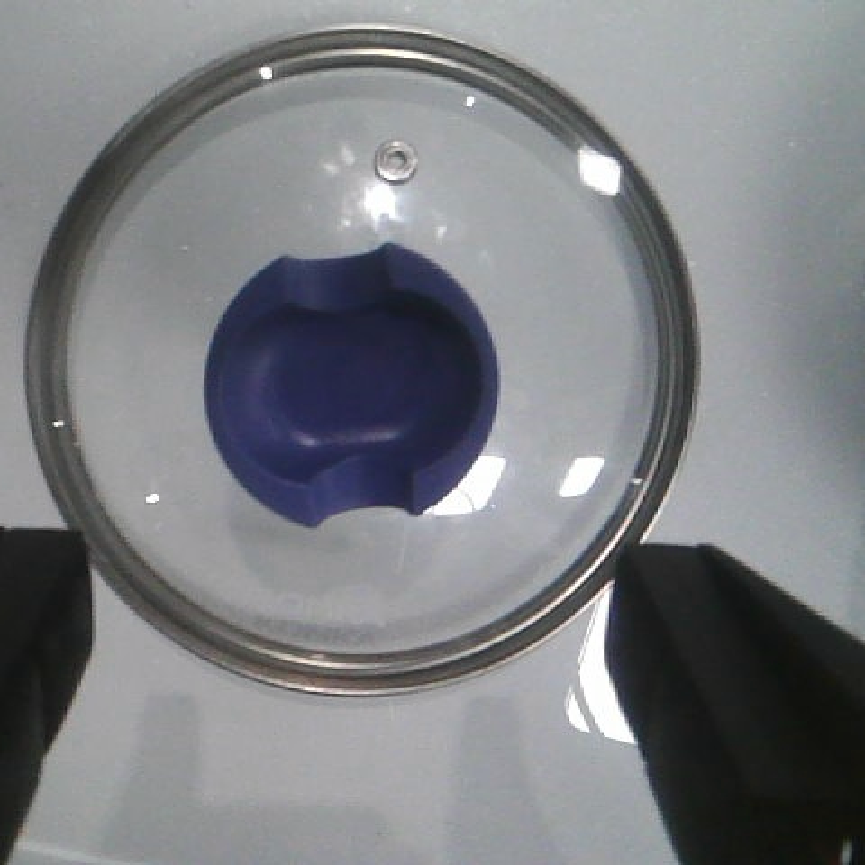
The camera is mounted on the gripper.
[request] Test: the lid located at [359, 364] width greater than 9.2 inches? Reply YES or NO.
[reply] NO
